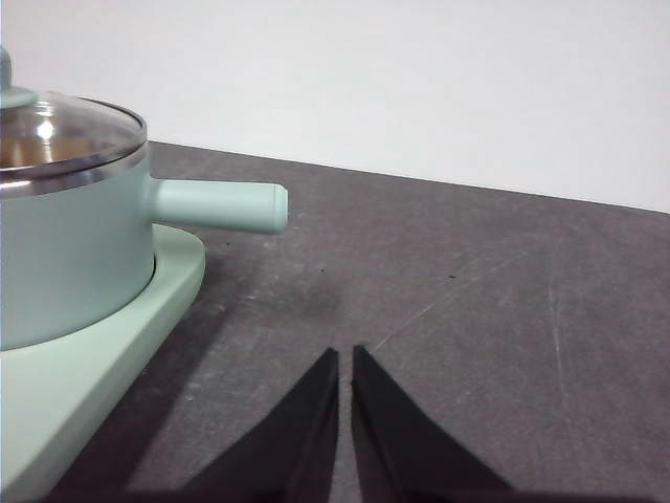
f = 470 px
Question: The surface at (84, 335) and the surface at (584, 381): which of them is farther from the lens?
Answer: The surface at (584, 381).

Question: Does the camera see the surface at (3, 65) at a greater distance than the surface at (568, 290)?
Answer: No.

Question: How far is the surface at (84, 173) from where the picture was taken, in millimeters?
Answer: Around 228 millimetres.

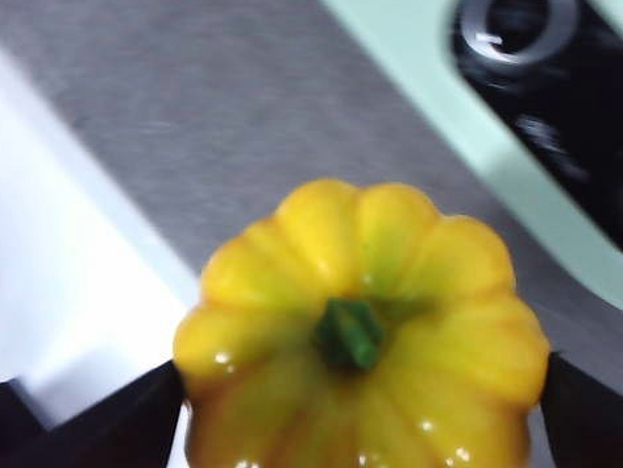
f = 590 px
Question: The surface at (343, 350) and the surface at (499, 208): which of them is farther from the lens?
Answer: The surface at (499, 208).

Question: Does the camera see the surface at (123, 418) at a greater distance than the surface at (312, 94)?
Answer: No.

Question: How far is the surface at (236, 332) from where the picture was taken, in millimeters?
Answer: Around 117 millimetres.

